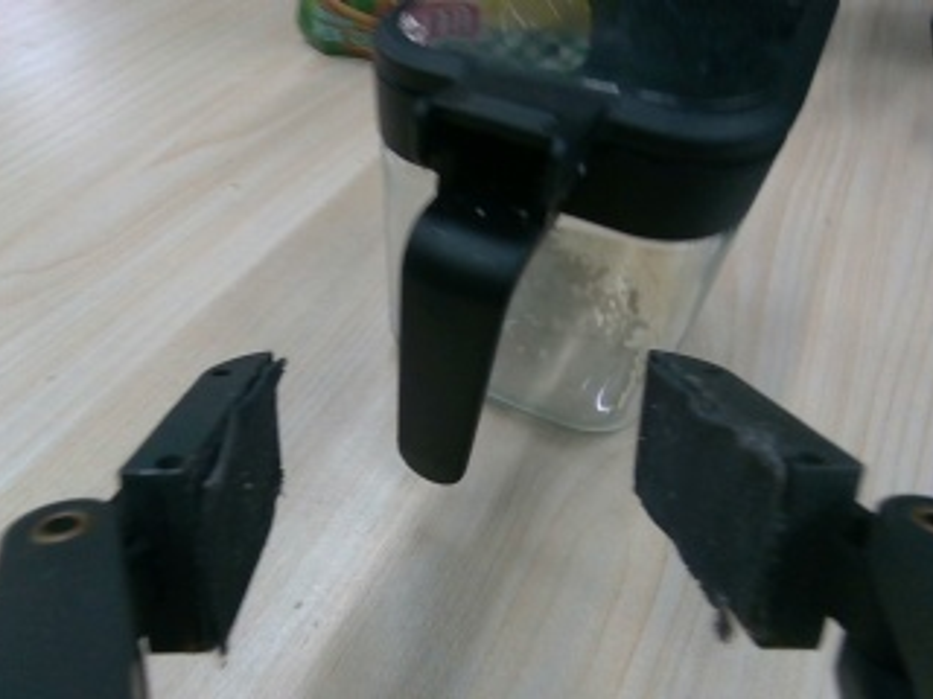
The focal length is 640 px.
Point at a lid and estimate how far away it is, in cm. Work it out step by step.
Pixel: (648, 88)
Edge pixels: (380, 119), (794, 119)
Apparent span = 794 - 380 = 414 px
Physical span ≈ 6.9 cm
Distance = focal length · physical span / apparent span = 640 · 6.9 / 414 = 10.7 cm
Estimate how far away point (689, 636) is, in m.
0.13
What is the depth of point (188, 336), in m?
0.18
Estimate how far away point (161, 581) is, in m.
0.07
